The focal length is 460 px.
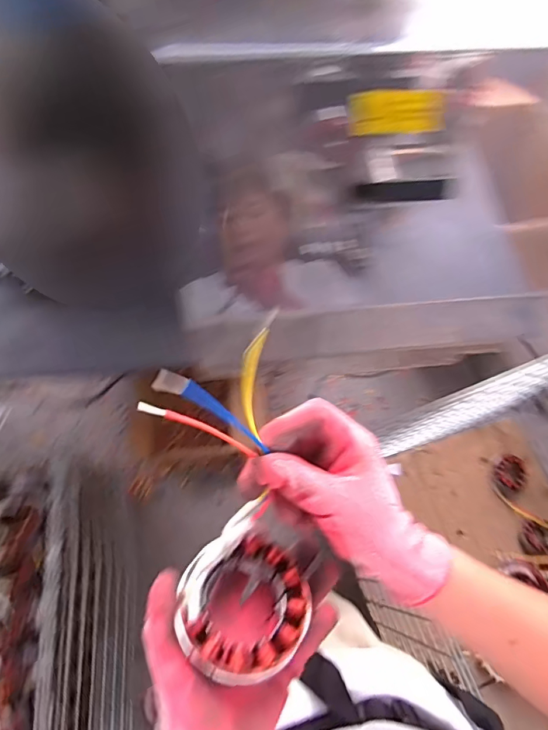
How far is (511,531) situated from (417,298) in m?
0.758

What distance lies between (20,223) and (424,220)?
58.9 centimetres

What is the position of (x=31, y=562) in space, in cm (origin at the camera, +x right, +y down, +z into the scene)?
(-46.0, 37.5, 86.9)

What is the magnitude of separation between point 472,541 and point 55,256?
44.27 inches

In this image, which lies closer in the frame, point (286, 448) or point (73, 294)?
point (286, 448)

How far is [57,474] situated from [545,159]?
1.624m

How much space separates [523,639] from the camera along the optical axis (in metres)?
0.319

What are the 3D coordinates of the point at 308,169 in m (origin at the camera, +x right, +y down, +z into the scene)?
(0.052, -0.299, 0.702)

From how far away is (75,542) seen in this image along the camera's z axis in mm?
884

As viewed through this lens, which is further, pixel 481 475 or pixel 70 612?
pixel 481 475

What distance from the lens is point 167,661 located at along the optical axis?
0.286 metres

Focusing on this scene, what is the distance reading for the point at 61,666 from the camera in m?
0.815

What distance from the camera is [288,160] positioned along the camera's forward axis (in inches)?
27.61

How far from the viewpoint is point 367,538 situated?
28.0 cm

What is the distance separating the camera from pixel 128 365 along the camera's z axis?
77.7 cm

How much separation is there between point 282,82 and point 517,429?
3.416ft

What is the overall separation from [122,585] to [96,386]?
595 millimetres

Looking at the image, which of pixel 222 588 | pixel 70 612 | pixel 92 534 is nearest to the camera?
pixel 222 588

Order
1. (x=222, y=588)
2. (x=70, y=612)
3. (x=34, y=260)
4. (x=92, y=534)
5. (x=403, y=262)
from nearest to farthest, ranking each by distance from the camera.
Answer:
1. (x=222, y=588)
2. (x=34, y=260)
3. (x=403, y=262)
4. (x=70, y=612)
5. (x=92, y=534)

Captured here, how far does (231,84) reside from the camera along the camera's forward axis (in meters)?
0.701

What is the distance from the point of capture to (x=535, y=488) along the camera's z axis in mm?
1183

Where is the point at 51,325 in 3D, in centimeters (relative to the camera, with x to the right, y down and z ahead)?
(-34.0, -6.0, 70.1)
